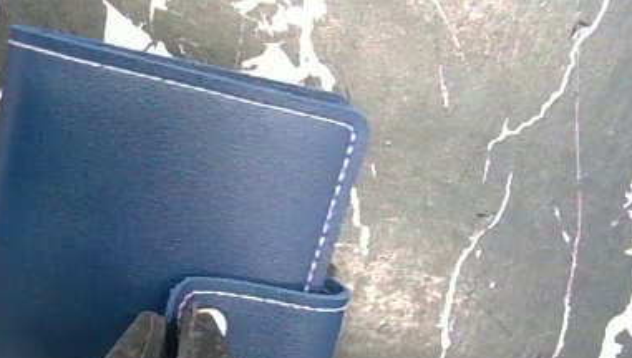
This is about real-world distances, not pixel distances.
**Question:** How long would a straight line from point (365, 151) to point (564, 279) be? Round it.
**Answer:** approx. 6 cm

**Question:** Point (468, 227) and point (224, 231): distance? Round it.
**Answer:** approx. 6 cm

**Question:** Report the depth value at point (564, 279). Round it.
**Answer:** approx. 18 cm

